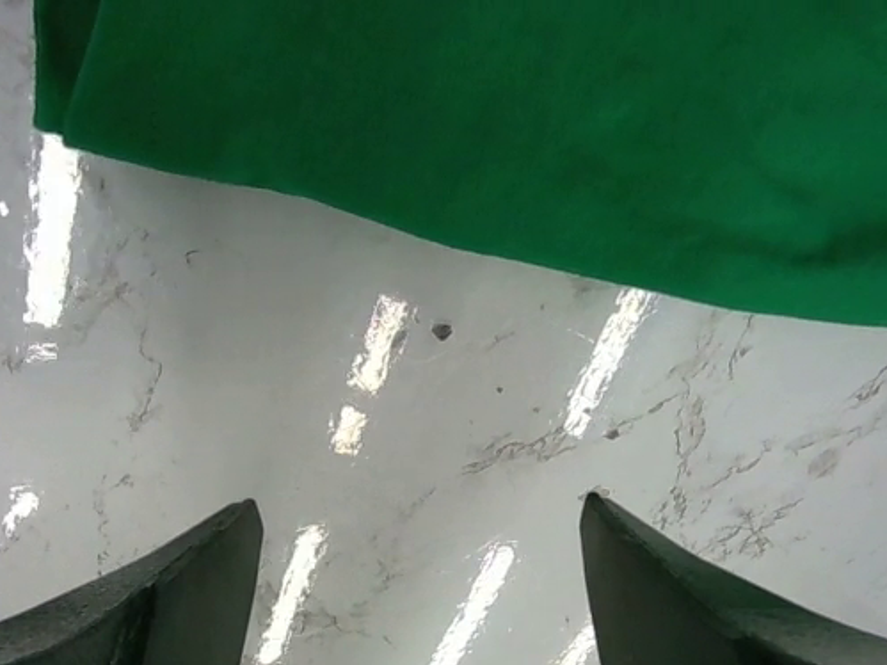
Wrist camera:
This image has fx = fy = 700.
(1) Estimate how much forward motion is left before the fingertips draw level with the green cloth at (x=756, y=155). Use cm.
Solution: 8.2
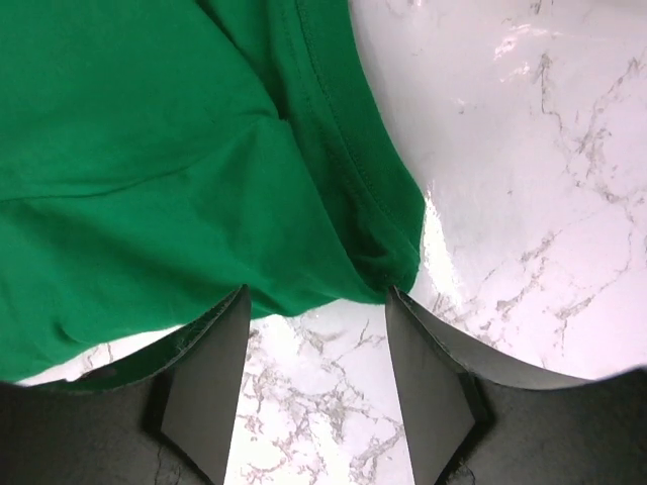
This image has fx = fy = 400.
(2) Estimate how much forward motion is left before the fingertips draw level with the green cloth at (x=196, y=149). Use cm.
Solution: 5.6
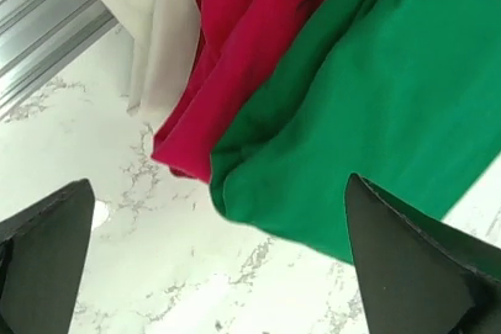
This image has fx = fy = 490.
(3) Estimate how much forward motion is left before the fingertips draw level with the green cloth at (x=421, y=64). Use cm.
Solution: 9.7
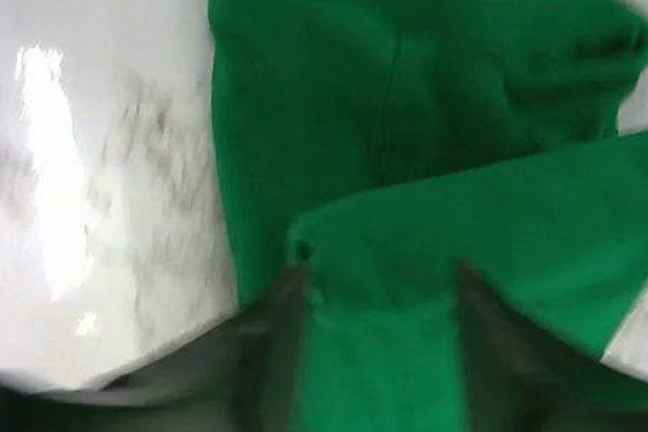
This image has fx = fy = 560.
(4) Estimate how much forward motion is left before the fingertips draw level with the green cloth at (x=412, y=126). Use cm.
Solution: 9.5
